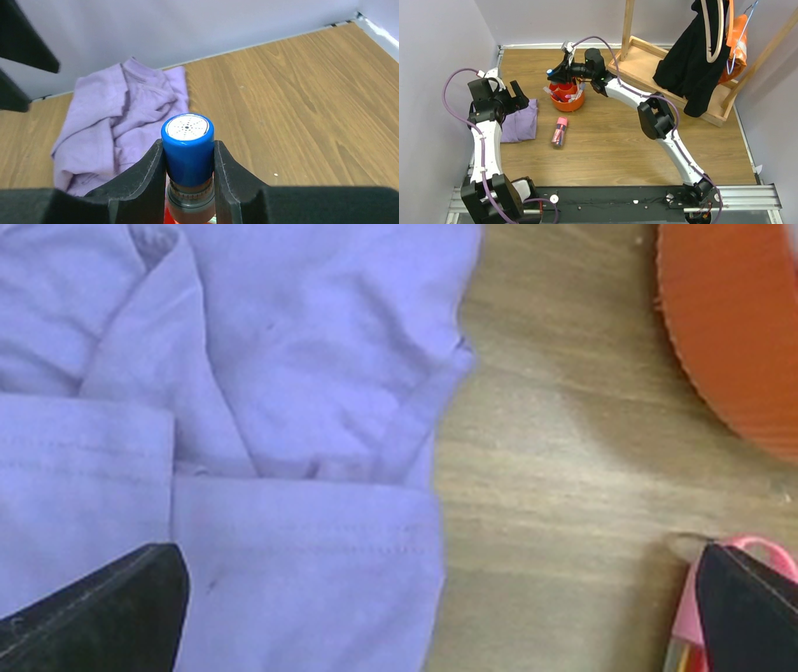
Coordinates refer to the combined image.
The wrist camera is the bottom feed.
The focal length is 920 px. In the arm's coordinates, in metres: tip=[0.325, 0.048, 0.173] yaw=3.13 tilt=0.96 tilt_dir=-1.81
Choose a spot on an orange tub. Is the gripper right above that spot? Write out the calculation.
Orange tub: at (775, 323)
Going straight down, the gripper lands at: (335, 536)
Offset right in the picture ≈ 0.115 m
Offset up in the picture ≈ 0.058 m
Picture right, in the arm's axes = (cos(yaw), sin(yaw)) = (cos(3.13), sin(3.13)) = (-1.000, 0.012)
Picture up, in the arm's axes = (-sin(yaw), cos(yaw)) = (-0.012, -1.000)
Move = offset right × picture right + offset up × picture up = 0.115 × (-1.000, 0.012) + 0.058 × (-0.012, -1.000) = (-0.116, -0.057) m
Target = tip + move = (0.325, 0.048) + (-0.116, -0.057) = (0.209, -0.009) m
Length of the move = √((-0.116)² + (-0.057)²) = 0.129 m
Lined up (within 0.02 m)? 0.129 ≥ 0.02, so no
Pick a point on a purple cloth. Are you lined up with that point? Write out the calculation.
Purple cloth: at (5, 393)
Going straight down, the gripper lands at: (335, 536)
Offset right in the picture ≈ -0.085 m
Offset up in the picture ≈ 0.038 m
Picture right, in the arm's axes = (cos(yaw), sin(yaw)) = (cos(3.13), sin(3.13)) = (-1.000, 0.012)
Picture up, in the arm's axes = (-sin(yaw), cos(yaw)) = (-0.012, -1.000)
Move = offset right × picture right + offset up × picture up = -0.085 × (-1.000, 0.012) + 0.038 × (-0.012, -1.000) = (0.085, -0.039) m
Target = tip + move = (0.325, 0.048) + (0.085, -0.039) = (0.410, 0.009) m
Length of the move = √(0.085² + (-0.039)²) = 0.094 m
Lined up (within 0.02 m)? 0.094 ≥ 0.02, so no
